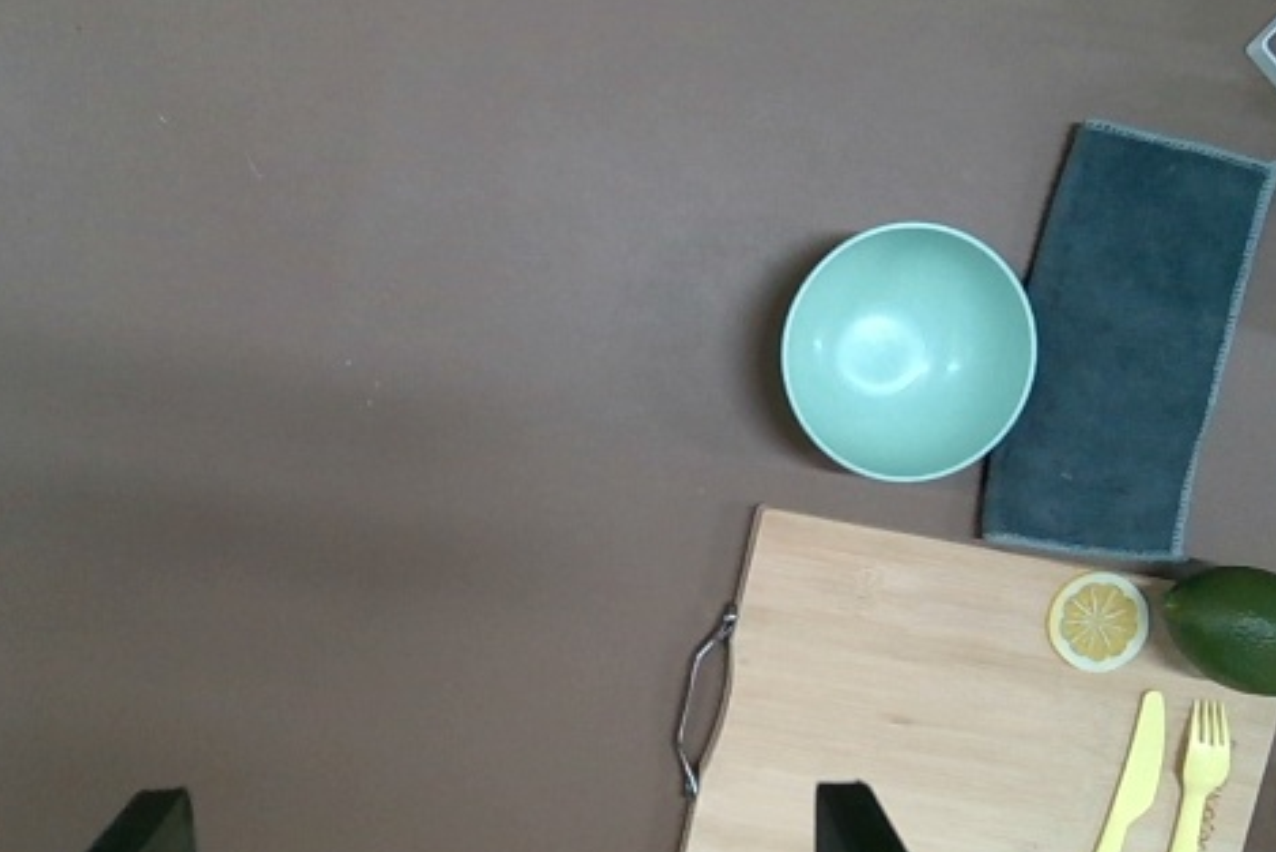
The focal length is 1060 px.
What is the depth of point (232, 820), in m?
0.602
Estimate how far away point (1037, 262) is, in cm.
58.3
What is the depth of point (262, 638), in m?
0.592
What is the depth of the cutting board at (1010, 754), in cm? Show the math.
Physical span ≈ 32.6 cm
Endpoints: (723, 703), (1256, 799)
Apparent span = sqrt((1256 - 723)^2 + (799 - 703)^2) = 542 px
Distance = focal length * physical span / apparent span = 1060 * 32.6 / 542 = 63.8 cm
